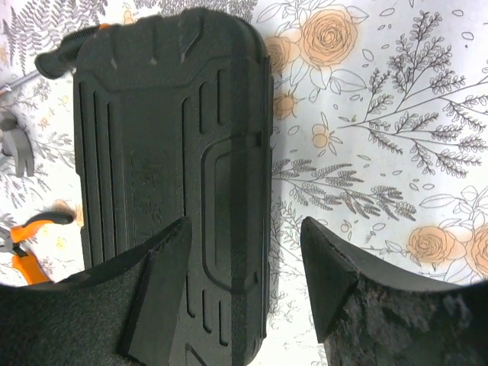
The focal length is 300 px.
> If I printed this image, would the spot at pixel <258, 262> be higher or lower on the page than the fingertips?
lower
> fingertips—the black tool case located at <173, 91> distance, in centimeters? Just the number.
10
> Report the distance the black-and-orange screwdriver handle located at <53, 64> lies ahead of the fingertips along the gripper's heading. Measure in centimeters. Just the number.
18
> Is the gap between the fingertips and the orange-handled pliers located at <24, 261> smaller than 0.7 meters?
yes
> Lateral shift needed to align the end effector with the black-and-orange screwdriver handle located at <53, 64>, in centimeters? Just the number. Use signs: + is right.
-18
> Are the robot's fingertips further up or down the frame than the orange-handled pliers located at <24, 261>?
up
